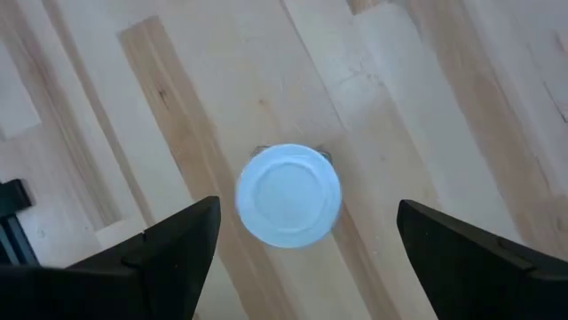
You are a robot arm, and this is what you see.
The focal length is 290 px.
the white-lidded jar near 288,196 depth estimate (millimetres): 115
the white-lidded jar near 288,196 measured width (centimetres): 4.3
